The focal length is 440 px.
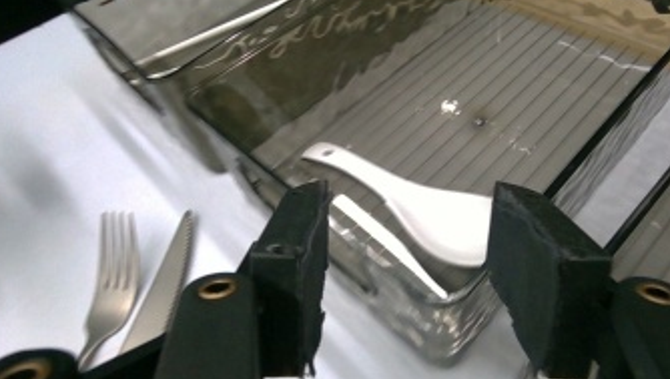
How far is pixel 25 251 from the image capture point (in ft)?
0.884

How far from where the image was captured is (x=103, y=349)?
0.220 metres

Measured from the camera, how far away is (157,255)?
24.8cm

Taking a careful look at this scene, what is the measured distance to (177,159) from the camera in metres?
0.290

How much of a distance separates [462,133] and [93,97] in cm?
28.1

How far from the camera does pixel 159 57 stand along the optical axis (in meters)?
0.355

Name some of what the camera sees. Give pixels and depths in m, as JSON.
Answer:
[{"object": "white ceramic soup spoon", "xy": [424, 211], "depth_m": 0.216}]

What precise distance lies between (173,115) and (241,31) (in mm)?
58

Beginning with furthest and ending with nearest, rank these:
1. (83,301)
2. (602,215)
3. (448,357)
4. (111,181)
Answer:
(111,181) → (83,301) → (602,215) → (448,357)

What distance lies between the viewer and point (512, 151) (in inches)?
9.41

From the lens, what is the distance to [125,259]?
9.75 inches

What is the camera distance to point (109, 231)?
262mm

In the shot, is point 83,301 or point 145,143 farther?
point 145,143

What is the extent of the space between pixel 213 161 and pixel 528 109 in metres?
0.193

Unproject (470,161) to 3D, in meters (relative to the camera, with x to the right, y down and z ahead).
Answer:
(0.077, -0.016, 0.242)

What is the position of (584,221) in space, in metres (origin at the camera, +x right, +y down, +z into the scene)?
(0.126, 0.016, 0.210)

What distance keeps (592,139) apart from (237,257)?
0.176m

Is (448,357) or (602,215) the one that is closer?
(448,357)
